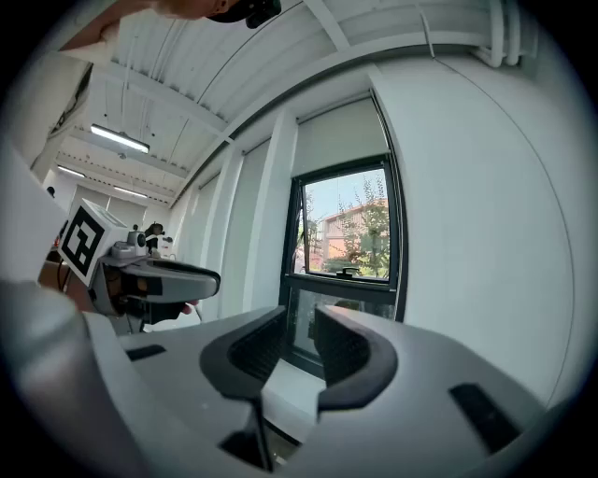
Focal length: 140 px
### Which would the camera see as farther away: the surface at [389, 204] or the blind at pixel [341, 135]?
the blind at pixel [341, 135]

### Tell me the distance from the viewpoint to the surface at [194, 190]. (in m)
about 2.601 metres

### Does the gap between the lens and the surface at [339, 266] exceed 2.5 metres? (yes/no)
no

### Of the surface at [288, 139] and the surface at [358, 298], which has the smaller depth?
the surface at [358, 298]

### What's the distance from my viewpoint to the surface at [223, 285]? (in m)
about 1.350 metres

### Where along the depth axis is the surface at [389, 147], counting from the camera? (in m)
about 0.687 metres

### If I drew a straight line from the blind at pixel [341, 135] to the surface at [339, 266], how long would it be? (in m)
about 0.974 metres

